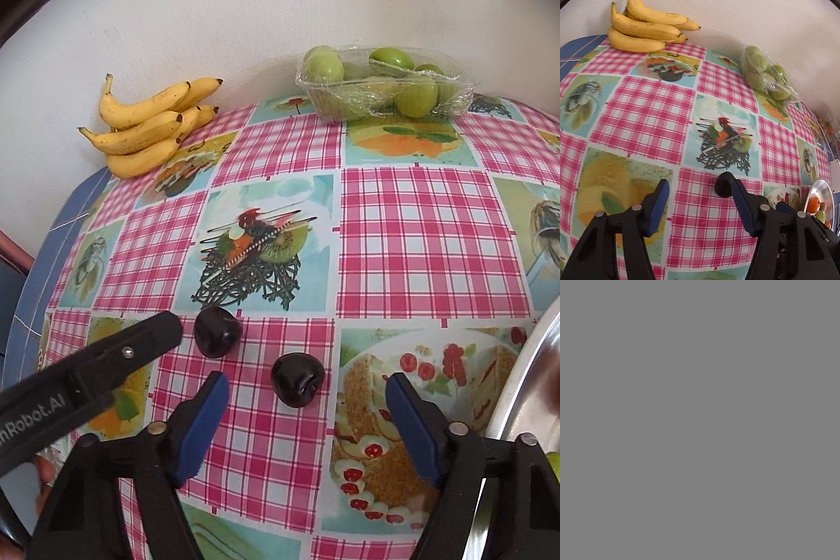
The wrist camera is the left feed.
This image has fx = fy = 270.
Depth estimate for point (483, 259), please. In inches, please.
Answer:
I'd say 5.1 in.
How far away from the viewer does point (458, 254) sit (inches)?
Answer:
Looks like 5.4 in.
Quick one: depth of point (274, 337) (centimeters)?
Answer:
I'd say 15.2 cm.
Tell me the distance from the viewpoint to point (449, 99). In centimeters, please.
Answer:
17.4 cm from the camera.
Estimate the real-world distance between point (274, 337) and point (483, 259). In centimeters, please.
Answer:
Close to 14.1 cm.
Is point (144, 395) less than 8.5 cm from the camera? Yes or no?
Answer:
No.
